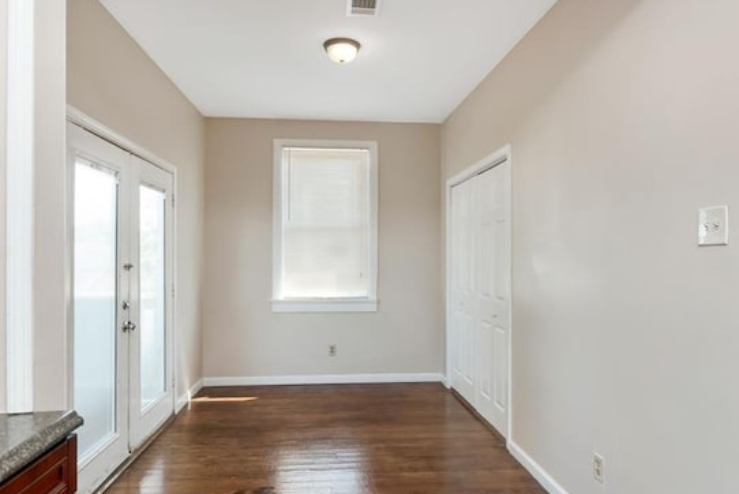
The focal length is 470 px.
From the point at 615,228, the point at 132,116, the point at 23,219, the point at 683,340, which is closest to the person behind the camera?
the point at 23,219

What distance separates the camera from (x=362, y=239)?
489cm

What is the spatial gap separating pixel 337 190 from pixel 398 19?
228 cm

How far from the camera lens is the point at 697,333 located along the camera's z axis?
1576 mm

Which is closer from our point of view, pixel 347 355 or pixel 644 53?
pixel 644 53

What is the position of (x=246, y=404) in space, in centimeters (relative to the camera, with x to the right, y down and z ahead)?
(-109, 139, 407)

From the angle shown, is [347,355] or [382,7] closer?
[382,7]

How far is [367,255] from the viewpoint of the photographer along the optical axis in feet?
16.0

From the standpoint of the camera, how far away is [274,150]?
478 centimetres

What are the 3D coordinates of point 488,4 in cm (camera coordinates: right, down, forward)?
(65, -132, 260)

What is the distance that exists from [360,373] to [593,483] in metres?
2.92

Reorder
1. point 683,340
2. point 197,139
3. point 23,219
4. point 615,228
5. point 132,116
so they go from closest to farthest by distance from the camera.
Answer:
point 23,219, point 683,340, point 615,228, point 132,116, point 197,139

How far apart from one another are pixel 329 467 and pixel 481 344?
5.23 feet

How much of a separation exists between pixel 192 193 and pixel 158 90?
1.08 meters

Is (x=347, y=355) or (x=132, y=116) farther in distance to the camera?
(x=347, y=355)

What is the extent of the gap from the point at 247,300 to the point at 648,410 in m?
3.74

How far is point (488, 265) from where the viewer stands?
361 cm

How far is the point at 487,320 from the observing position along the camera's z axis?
143 inches

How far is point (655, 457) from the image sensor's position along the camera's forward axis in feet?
5.77

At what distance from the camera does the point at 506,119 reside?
127 inches

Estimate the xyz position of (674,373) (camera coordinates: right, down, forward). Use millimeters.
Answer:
(1108, 459, 1675)

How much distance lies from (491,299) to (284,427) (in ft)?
6.10

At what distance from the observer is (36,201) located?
1199 millimetres
